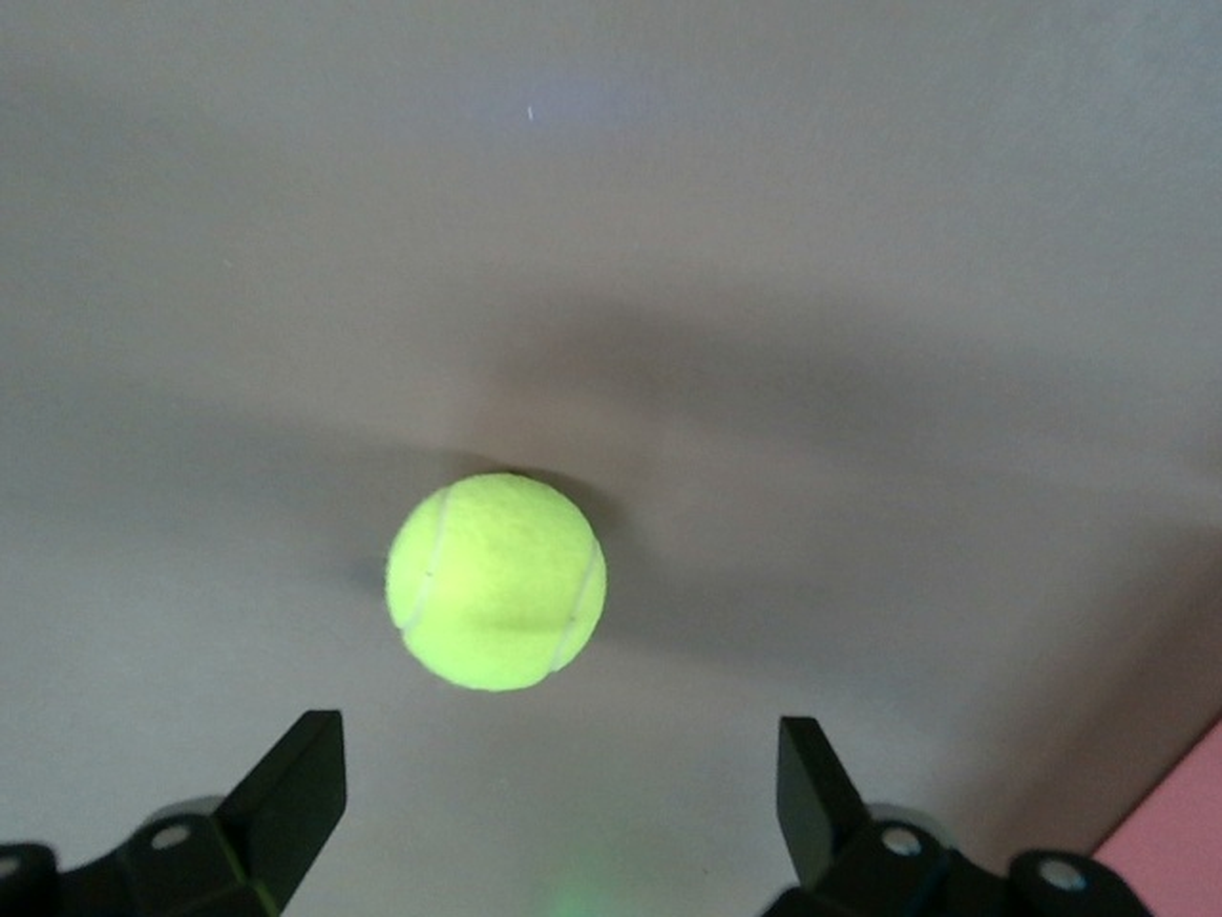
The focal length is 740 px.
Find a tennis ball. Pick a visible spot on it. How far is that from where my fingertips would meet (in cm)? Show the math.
Where the fingertips would meet: at (567, 730), depth ≈ 16.4 cm
Tennis ball: at (497, 581), depth ≈ 18.1 cm
Ahead = object depth - fingertip depth = 18.1 - 16.4 = 1.7 cm
Right of the fingertips ≈ -1.8 cm
Down from the fingertips ≈ -3.0 cm
Total distance = √(ahead² + right² + down²) = √(1.7² + (-1.8)² + (-3.0)²) = 3.9 cm
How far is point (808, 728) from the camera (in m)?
0.139
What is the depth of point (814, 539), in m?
0.232
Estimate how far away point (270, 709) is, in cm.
25.5
